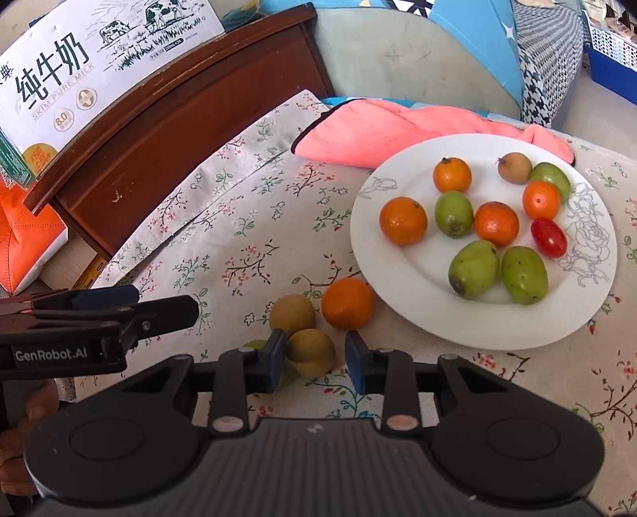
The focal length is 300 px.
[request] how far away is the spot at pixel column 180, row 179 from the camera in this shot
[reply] 35.6 cm
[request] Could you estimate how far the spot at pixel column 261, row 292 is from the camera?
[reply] 22.7 cm
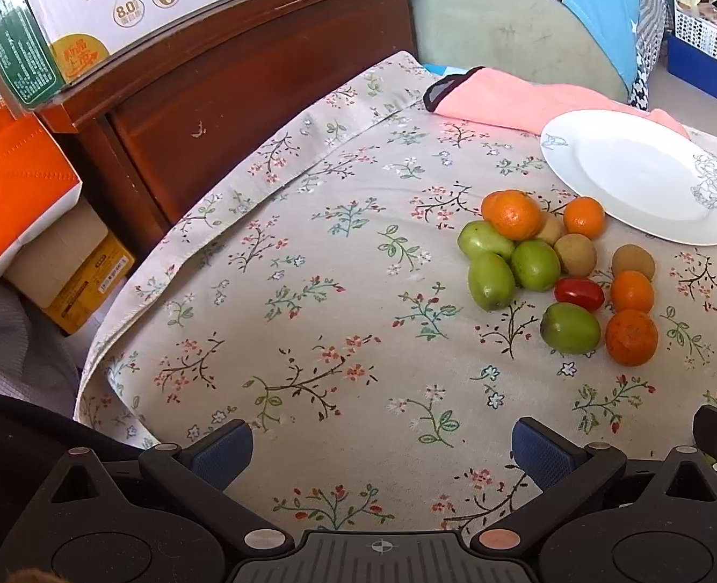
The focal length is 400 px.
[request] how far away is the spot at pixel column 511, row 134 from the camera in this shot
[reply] 35.8 cm
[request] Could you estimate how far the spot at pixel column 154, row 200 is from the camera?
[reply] 32.5 cm
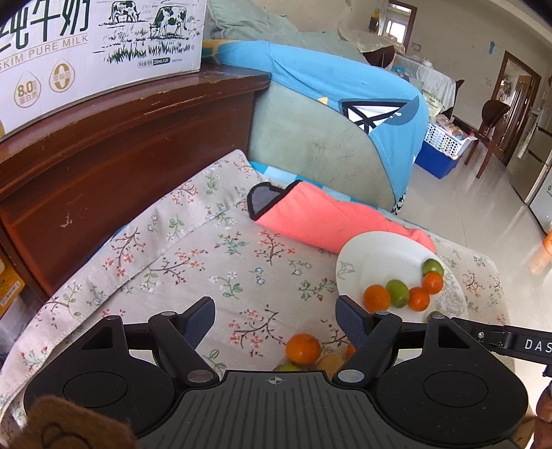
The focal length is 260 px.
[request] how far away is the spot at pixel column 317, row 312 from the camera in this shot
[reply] 26.5 cm
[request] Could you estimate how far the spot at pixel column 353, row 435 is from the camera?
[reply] 3.9 cm
